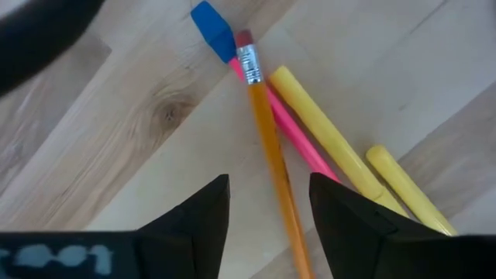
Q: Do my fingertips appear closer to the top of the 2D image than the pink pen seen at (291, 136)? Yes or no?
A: No
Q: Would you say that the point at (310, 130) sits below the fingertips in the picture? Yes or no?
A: No
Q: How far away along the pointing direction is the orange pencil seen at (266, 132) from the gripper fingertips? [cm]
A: Roughly 1.1 cm
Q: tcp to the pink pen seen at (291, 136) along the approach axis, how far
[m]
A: Roughly 0.012 m
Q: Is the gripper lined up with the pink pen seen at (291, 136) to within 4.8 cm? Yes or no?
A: Yes
